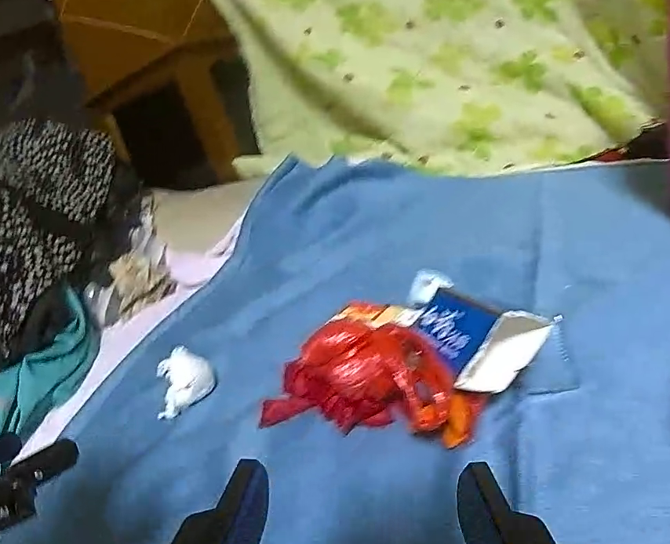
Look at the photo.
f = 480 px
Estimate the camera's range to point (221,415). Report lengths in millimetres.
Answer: 437 millimetres
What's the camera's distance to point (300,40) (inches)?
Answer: 40.0 inches
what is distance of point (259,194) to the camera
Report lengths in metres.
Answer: 0.830 metres
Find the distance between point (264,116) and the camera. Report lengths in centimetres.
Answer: 122.4 centimetres
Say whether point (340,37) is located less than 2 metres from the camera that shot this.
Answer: Yes
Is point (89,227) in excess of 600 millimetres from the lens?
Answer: Yes
